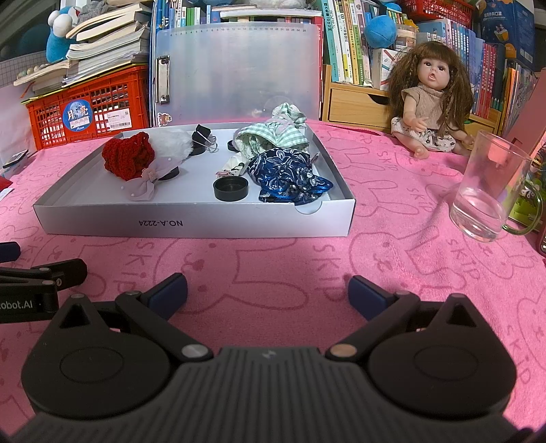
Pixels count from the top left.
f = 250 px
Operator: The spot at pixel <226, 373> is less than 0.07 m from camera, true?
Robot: Yes
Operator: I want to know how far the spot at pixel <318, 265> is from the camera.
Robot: Looks like 0.174 m.
